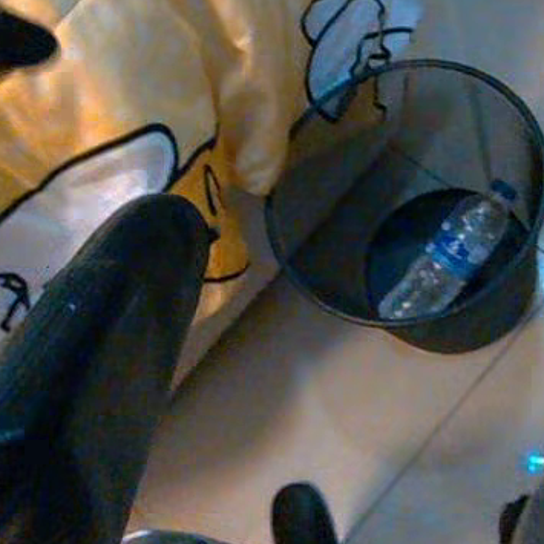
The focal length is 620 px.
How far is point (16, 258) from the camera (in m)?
0.42
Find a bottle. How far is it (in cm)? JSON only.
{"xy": [468, 236], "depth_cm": 70.4}
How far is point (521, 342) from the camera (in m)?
0.68
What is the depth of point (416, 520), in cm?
65.0
